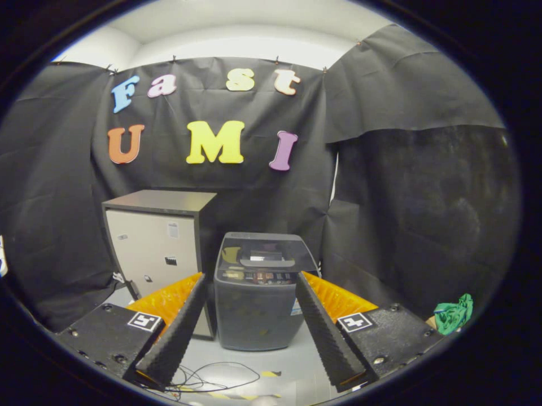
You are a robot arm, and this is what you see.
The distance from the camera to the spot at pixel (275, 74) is 55.2 centimetres.
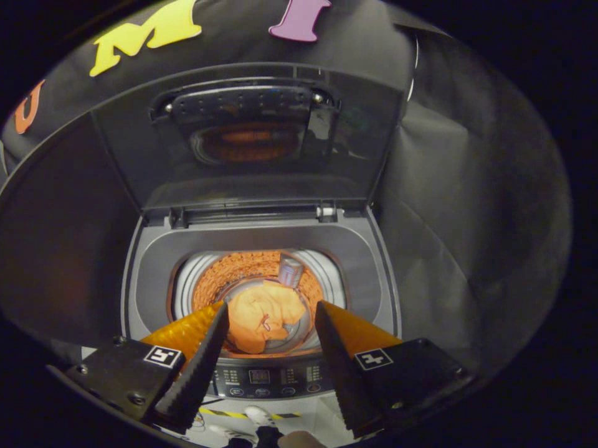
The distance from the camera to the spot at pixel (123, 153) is 16.7 centimetres.
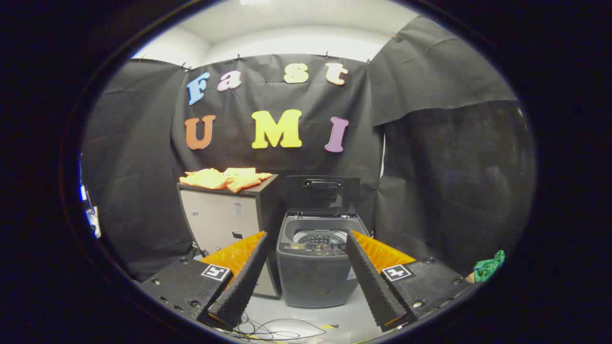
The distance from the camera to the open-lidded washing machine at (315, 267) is 51.7 centimetres.
